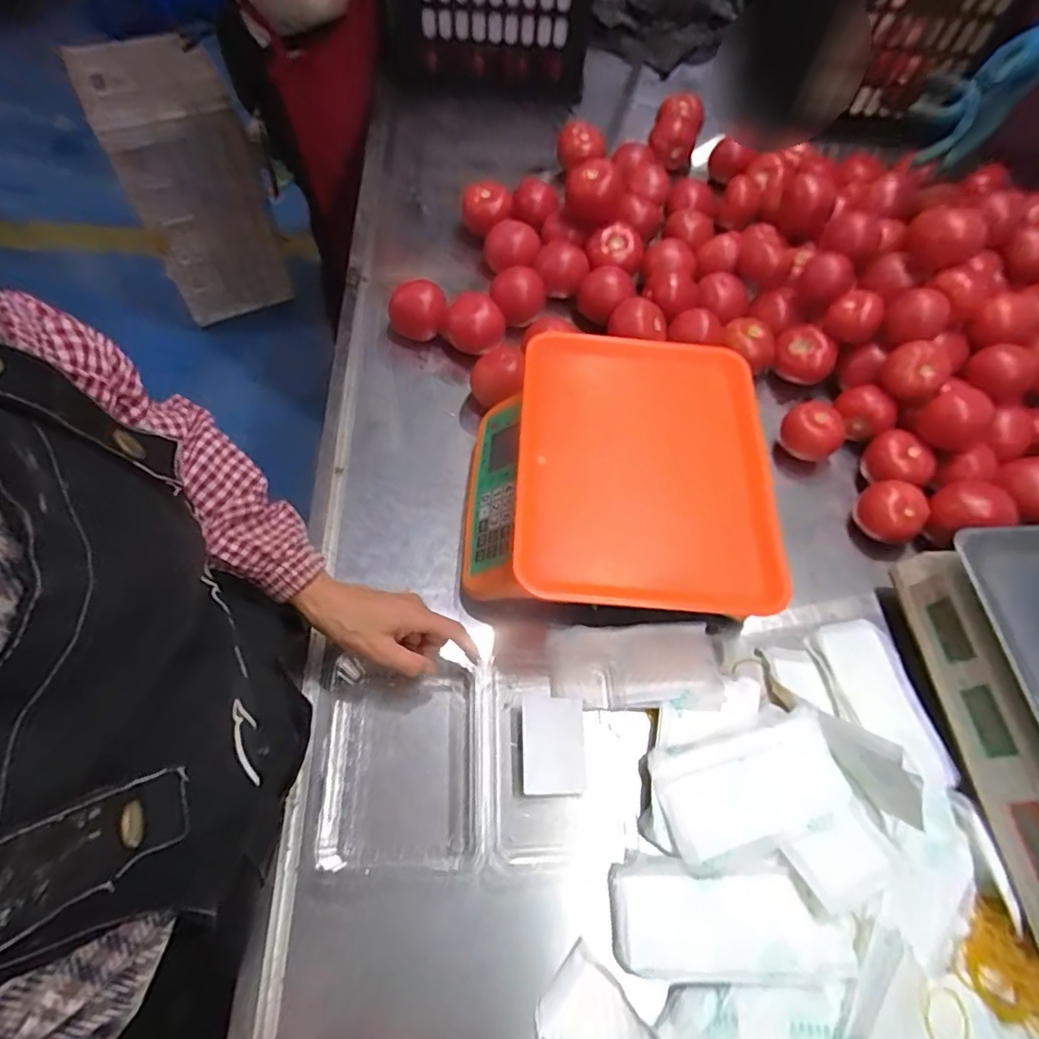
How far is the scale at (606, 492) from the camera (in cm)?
58.0
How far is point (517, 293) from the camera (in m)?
0.726
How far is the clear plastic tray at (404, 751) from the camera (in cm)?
49.8
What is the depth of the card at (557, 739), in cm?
51.4
